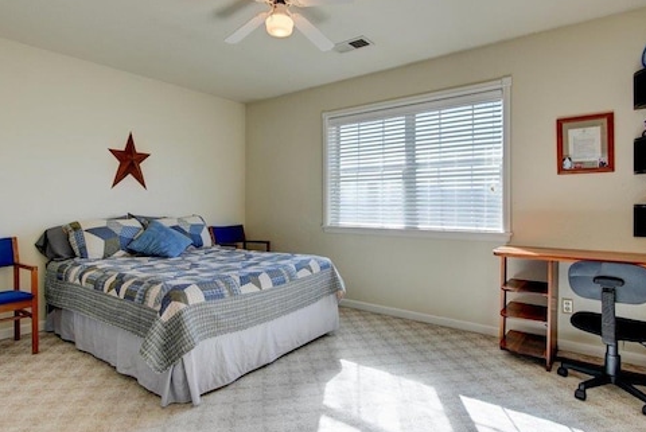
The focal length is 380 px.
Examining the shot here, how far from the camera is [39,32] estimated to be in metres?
3.07

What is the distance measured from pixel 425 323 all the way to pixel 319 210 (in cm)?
173

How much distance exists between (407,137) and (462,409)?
8.30 ft

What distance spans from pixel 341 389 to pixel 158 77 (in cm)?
372

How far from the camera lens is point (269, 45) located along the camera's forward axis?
331cm

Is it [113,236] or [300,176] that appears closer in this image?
[113,236]

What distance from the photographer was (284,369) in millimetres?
2702

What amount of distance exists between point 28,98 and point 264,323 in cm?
295

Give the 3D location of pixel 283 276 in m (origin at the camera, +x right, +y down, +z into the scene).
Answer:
(-0.30, 0.46, 2.89)

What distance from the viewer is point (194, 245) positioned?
4.13m

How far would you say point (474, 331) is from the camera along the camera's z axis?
11.2ft

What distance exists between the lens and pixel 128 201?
13.4 feet

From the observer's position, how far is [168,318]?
2.18 m

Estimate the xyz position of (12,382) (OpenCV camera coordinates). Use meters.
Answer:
(-2.00, 1.08, 2.46)

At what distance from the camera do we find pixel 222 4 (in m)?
2.62

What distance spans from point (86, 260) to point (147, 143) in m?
1.53

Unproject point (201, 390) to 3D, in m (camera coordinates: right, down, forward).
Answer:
(-0.73, 1.05, 2.30)

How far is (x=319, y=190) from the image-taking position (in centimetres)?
454

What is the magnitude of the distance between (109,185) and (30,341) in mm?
1576

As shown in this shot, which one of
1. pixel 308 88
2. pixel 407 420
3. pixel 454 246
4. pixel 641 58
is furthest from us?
pixel 308 88

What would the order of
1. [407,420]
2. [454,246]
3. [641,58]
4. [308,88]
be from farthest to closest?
[308,88] → [454,246] → [641,58] → [407,420]

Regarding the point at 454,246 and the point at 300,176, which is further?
the point at 300,176

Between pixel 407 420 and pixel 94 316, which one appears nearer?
pixel 407 420
